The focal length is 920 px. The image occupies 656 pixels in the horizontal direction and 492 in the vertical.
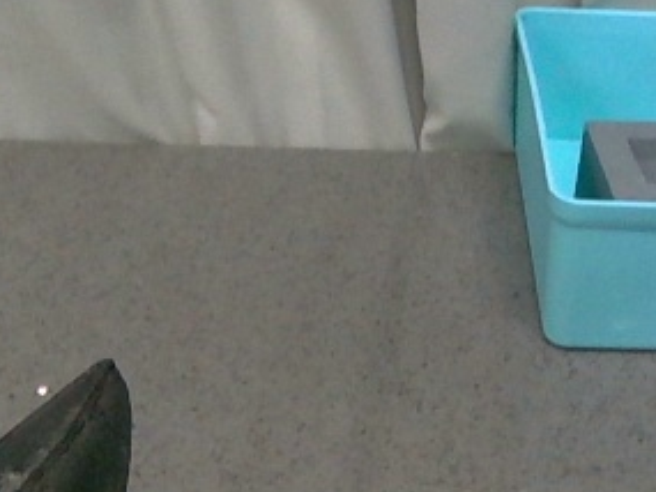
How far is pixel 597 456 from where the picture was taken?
423 millimetres

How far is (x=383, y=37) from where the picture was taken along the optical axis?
0.606m

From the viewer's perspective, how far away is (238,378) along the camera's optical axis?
0.477m

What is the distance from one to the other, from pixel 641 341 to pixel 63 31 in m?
0.417

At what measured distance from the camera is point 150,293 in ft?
1.759

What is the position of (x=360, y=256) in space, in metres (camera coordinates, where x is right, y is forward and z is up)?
(0.020, 0.559, -0.006)

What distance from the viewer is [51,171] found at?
0.650m

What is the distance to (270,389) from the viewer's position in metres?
0.468

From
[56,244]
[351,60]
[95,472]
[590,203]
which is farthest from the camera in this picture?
[351,60]

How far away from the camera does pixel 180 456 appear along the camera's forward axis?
0.435 metres

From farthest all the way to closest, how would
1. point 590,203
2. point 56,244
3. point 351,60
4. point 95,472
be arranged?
1. point 351,60
2. point 56,244
3. point 590,203
4. point 95,472

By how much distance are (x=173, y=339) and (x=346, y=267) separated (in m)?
0.110

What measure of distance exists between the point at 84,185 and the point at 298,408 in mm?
259

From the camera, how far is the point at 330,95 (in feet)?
2.117

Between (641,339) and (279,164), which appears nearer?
(641,339)

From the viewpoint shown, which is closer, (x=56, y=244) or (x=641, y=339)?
(x=641, y=339)

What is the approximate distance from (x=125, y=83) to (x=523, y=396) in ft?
1.175

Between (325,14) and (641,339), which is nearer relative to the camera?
(641,339)

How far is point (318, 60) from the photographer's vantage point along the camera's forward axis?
0.632 m

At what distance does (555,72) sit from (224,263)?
0.866 feet

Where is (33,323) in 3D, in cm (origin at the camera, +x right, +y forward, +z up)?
(-15.9, 51.7, -4.1)

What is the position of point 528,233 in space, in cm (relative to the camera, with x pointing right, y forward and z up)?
(12.1, 54.7, 0.8)

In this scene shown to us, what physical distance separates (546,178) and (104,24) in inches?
13.28
